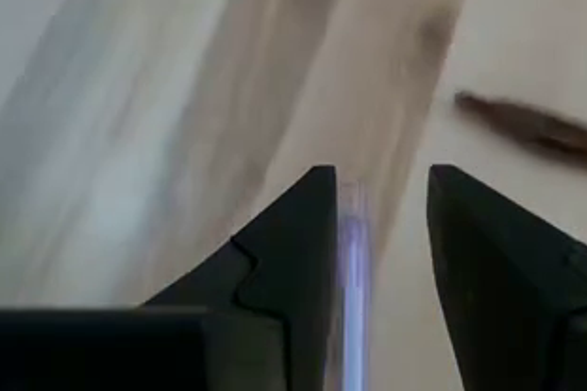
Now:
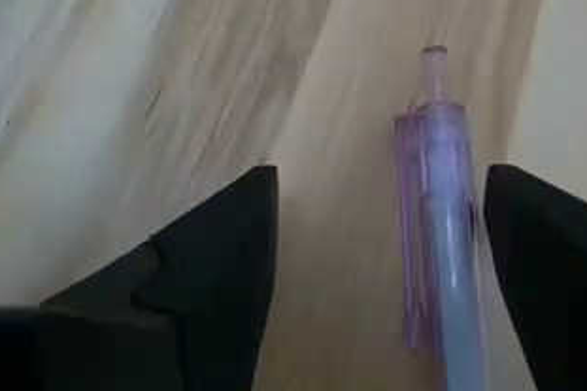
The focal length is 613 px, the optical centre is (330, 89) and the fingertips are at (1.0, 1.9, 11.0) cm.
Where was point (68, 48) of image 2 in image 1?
[109, 156]
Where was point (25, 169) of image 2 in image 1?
[84, 240]
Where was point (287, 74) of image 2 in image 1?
[255, 180]
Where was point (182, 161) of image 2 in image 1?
[188, 236]
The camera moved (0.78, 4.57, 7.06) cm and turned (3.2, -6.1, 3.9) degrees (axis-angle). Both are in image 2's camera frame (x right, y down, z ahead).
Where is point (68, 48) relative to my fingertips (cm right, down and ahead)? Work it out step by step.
Same point in image 1: (109, 156)
Lens distortion: small
Corrected for the turn = (109, 156) rotated by (-3.2, 6.1, -3.9) degrees = (185, 201)
Disparity in y = 201 - 48 = 153 px
Pixels from centre = 201 - 89 = 112 px
Depth = (focal length * move down - pixels from centre * move ahead) / disparity = (613 * 4.57 - 112 * 7.06) / 153 = (2801.41 - 790.72) / 153 = 2010.69 / 153 = 13.1 cm
Right of the camera = (x - centre x) * depth / focal length = (68 - 330) * 13.1 / 613 = -5.6 cm
Down from the camera = (y - centre y) * depth / focal length = (48 - 89) * 13.1 / 613 = -0.9 cm
From the fingertips = (right, down, depth) - fingertips = (-5.6, -0.9, 13.1) - (1.0, 1.9, 11.0) = (-6.6, -2.8, 2.1) cm
Between the fingers? no
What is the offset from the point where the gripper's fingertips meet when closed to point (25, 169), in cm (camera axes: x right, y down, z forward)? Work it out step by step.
Same point in image 1: (84, 240)
Lens distortion: small
Corrected for the turn = (84, 240) rotated by (-3.2, 6.1, -3.9) degrees = (165, 285)
Disparity in x = 165 - 25 = 140 px
Pixels from centre = 165 - 330 = -165 px
Depth = (focal length * move right - pixels from centre * move ahead) / disparity = (613 * 0.78 - (-165) * 7.06) / 140 = (478.14 - (-1164.9)) / 140 = 1643.04 / 140 = 11.7 cm
Right of the camera = (x - centre x) * depth / focal length = (25 - 330) * 11.7 / 613 = -5.8 cm
Down from the camera = (y - centre y) * depth / focal length = (169 - 89) * 11.7 / 613 = 1.5 cm
From the fingertips = (right, down, depth) - fingertips = (-5.8, 1.5, 11.7) - (1.0, 1.9, 11.0) = (-6.8, -0.4, 0.7) cm
Between the fingers? no
